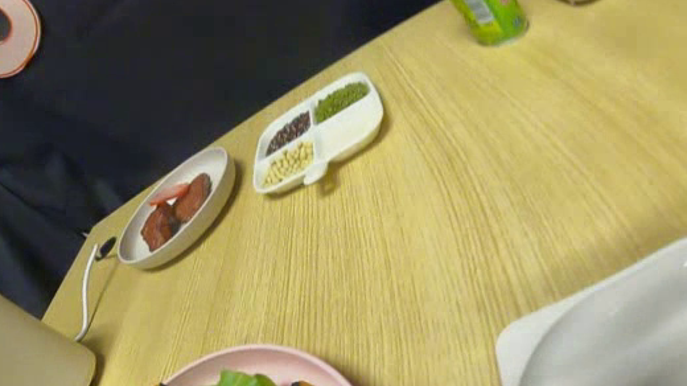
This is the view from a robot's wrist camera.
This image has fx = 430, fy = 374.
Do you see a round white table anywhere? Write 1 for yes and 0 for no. 0
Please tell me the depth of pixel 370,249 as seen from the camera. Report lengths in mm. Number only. 295
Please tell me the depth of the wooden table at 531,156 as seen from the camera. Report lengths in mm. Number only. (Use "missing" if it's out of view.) 266
